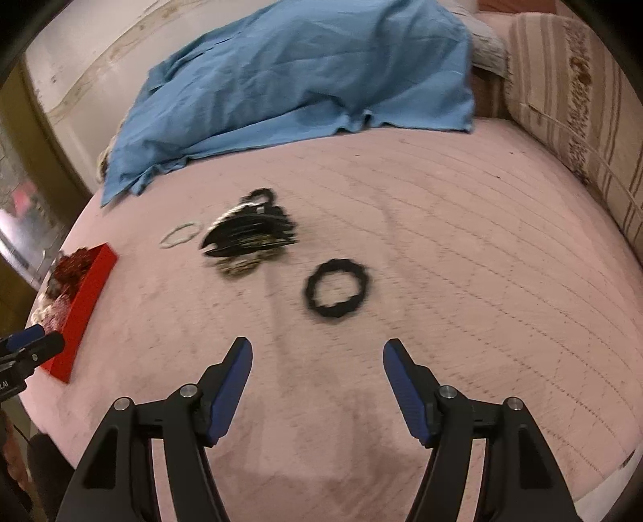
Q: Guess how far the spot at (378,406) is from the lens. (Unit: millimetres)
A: ~145 millimetres.
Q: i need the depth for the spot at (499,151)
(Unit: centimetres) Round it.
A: ~30 centimetres.
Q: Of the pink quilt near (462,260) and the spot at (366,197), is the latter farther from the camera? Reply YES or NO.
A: YES.
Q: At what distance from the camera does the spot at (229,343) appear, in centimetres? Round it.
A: ~20 centimetres.
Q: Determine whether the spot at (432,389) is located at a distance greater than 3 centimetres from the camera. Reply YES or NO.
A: YES.
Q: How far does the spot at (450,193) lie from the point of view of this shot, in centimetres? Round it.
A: ~25 centimetres.
